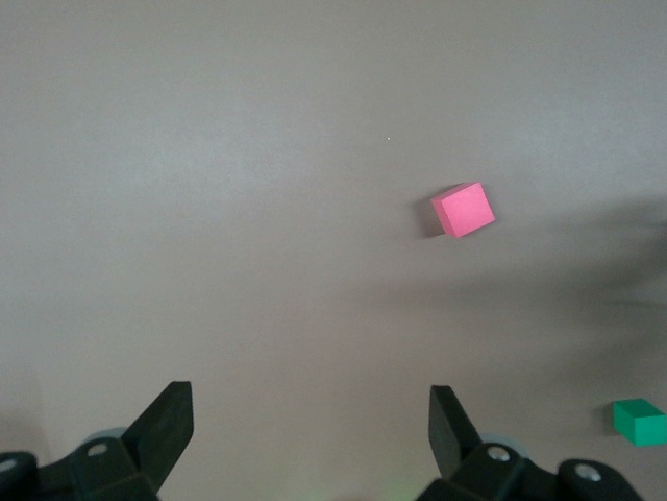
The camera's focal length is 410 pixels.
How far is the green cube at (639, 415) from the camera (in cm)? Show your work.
Physical size ≈ 7.1 cm
Edge pixels: (639, 399), (641, 444)
Apparent size = √((641 − 639)² + (444 − 399)²) = 45 px
Depth = focal length × physical size ÷ apparent size = 410 × 7.1 ÷ 45 = 64.7 cm
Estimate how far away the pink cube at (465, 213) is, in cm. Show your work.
Physical size ≈ 6.5 cm
Edge pixels: (454, 188), (472, 230)
Apparent size = √((472 − 454)² + (230 − 188)²) = 46 px
Depth = focal length × physical size ÷ apparent size = 410 × 6.5 ÷ 46 = 57.9 cm
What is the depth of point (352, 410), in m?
0.681
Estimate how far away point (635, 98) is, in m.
0.595
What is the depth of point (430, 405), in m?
0.158
